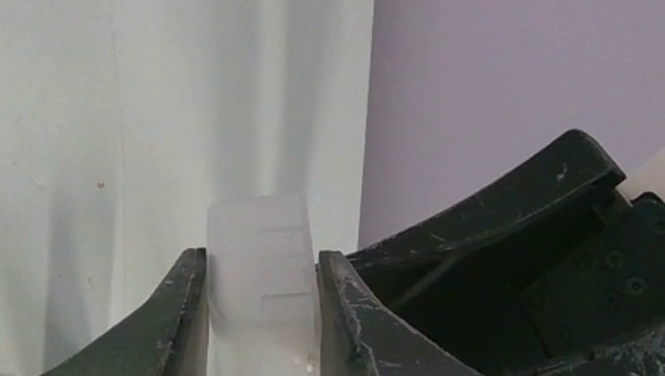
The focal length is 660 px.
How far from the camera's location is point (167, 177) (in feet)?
1.394

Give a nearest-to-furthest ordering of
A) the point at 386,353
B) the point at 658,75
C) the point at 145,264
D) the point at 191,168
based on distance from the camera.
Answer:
the point at 386,353 < the point at 145,264 < the point at 191,168 < the point at 658,75

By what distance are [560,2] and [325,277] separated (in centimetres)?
72.6

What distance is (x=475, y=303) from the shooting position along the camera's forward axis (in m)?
0.209

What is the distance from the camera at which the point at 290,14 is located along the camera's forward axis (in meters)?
0.572

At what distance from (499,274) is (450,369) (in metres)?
0.127

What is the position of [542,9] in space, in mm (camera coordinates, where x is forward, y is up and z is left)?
(772, 205, -238)

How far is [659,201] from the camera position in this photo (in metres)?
0.199

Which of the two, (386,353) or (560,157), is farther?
(560,157)

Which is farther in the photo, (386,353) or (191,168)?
(191,168)

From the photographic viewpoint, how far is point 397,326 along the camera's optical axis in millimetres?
99

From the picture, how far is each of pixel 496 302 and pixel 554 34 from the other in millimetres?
629

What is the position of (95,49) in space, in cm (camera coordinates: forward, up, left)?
(35.0, 7.6, 13.1)

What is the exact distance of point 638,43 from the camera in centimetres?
74.2

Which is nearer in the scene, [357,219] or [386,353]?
[386,353]

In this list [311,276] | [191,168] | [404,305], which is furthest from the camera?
[191,168]

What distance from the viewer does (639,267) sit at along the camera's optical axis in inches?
7.56

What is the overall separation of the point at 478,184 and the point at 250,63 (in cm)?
39.6

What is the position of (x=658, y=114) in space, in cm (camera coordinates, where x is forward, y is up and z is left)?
(74.3, 8.0, -35.2)

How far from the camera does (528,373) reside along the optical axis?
0.645 feet

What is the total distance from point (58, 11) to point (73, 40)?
0.018 metres

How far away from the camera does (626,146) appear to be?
2.480ft

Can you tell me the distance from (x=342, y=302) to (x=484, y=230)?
99 mm
